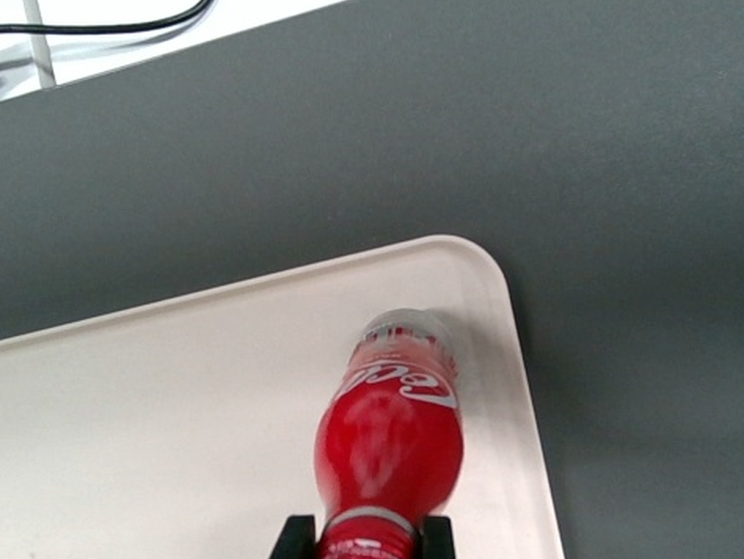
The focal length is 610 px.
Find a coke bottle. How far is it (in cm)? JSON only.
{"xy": [386, 468], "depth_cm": 17.4}
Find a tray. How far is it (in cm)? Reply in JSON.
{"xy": [94, 468], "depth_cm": 34.8}
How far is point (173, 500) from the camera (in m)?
0.342
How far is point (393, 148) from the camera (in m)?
0.320
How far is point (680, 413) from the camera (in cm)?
30.5
